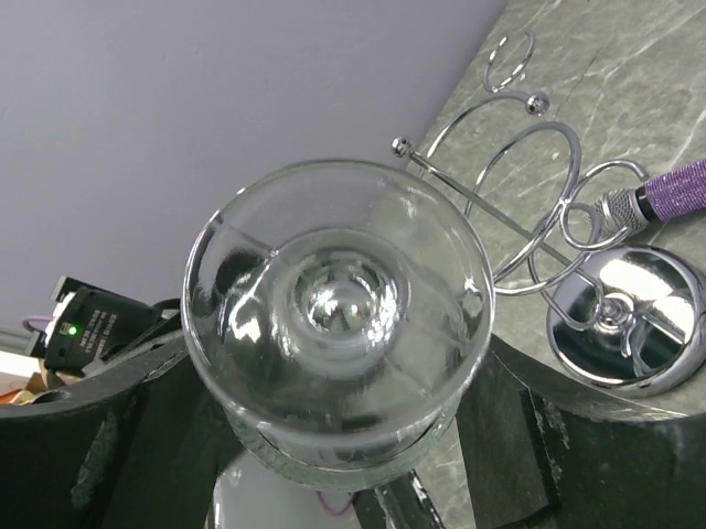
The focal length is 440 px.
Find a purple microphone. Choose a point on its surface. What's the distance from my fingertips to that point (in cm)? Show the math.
Where the fingertips would meet: at (345, 315), depth ≈ 14.9 cm
Purple microphone: at (673, 195), depth ≈ 38.5 cm
Forward = object depth − fingertip depth = 38.5 − 14.9 = 23.6 cm
Right of the fingertips ≈ 28.5 cm
Down from the fingertips ≈ -7.8 cm
Distance = √(forward² + right² + down²) = √(23.6² + 28.5² + (-7.8)²) = 37.8 cm
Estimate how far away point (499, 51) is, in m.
0.726
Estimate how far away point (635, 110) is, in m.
0.492
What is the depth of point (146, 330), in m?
0.288
